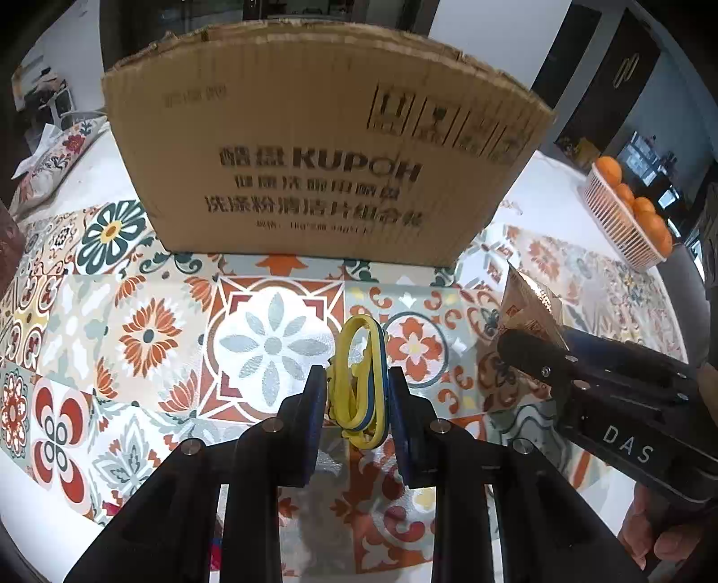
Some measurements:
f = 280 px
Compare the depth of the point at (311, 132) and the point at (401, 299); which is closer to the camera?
the point at (311, 132)
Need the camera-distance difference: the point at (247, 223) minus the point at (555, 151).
-61.6 inches
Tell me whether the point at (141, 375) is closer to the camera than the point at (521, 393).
yes
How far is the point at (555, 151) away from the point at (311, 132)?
109.7 inches
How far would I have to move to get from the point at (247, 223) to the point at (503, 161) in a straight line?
6.1 inches
